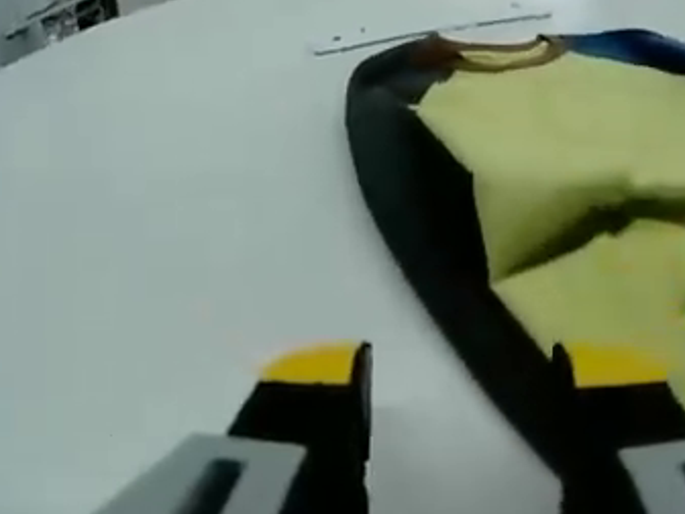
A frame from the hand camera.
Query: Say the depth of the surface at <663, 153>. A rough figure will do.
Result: Approx. 20 cm.
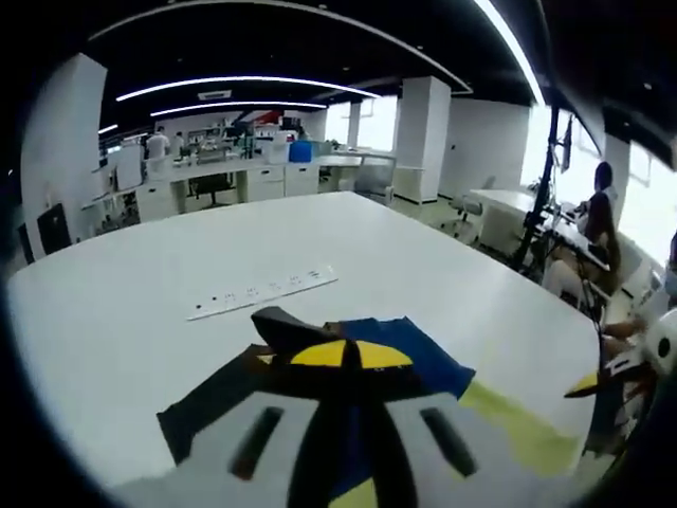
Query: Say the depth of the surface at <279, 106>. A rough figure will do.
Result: Approx. 561 cm.
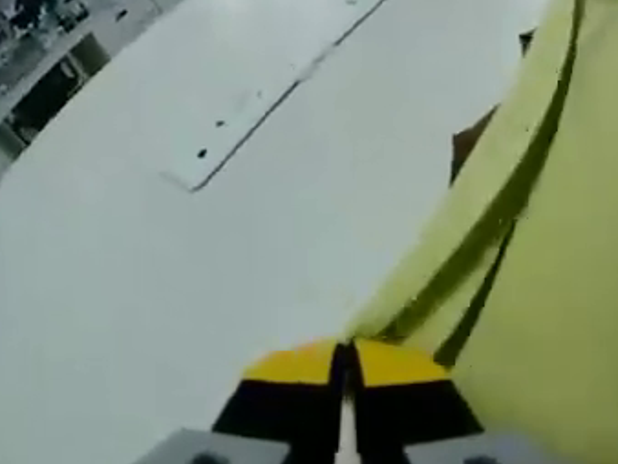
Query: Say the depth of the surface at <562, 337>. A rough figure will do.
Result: Approx. 12 cm.
